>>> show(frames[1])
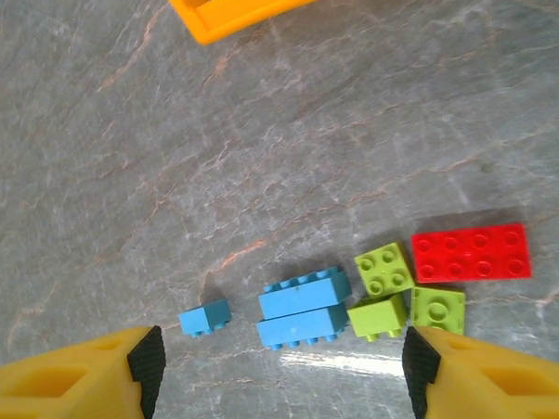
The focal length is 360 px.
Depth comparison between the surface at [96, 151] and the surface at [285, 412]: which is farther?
surface at [96, 151]
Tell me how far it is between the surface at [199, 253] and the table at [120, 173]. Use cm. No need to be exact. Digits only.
14
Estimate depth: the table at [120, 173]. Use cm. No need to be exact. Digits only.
41
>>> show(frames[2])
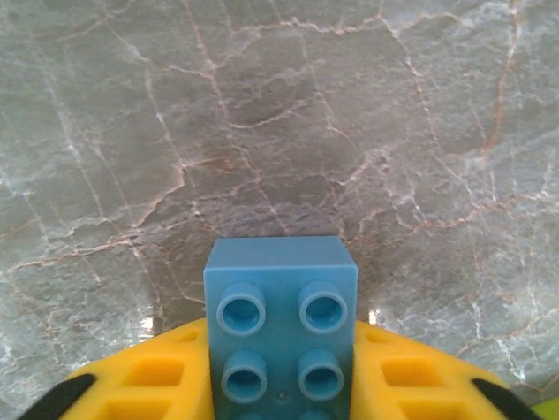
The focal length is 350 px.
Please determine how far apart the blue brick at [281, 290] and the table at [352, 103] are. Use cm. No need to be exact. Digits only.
5
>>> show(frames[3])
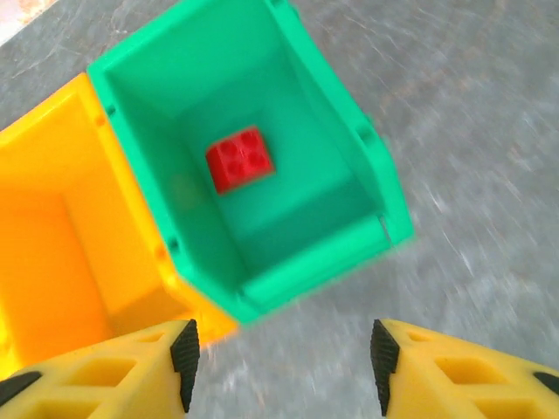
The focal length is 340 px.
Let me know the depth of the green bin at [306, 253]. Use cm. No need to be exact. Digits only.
20
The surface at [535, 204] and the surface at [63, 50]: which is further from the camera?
surface at [63, 50]
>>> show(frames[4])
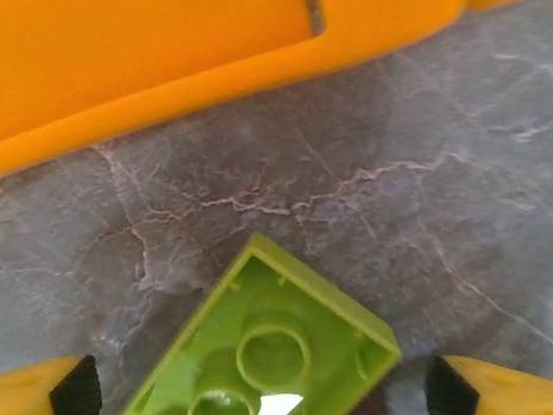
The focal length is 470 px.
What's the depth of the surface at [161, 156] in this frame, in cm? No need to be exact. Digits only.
9
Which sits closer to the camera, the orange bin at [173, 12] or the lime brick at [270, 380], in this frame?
orange bin
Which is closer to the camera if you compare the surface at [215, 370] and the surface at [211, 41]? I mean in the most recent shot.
surface at [211, 41]
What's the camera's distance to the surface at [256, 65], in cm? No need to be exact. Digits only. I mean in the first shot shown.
32
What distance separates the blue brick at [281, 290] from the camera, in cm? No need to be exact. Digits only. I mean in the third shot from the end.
7
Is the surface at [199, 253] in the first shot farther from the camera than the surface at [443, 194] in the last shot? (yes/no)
yes
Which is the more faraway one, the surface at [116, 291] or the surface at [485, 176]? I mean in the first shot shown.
surface at [116, 291]
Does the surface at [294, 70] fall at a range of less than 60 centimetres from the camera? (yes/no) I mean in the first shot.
yes
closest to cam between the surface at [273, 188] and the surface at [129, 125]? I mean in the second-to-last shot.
surface at [129, 125]
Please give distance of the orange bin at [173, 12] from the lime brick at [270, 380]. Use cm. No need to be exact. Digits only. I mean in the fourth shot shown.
7
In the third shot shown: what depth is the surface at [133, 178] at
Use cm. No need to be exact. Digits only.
19
